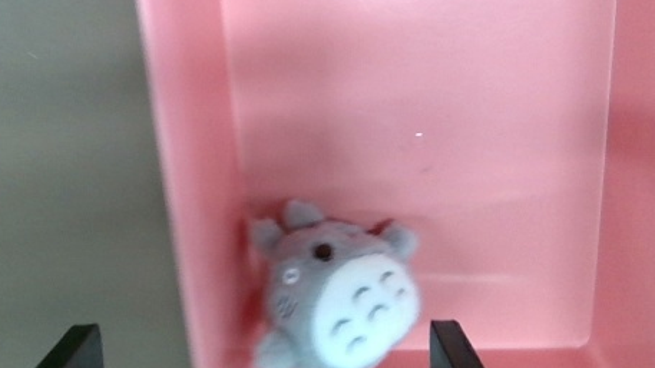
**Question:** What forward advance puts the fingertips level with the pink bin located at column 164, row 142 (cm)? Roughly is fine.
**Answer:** 8

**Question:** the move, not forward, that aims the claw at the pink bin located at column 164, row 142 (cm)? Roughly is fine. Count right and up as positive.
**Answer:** -5, +4

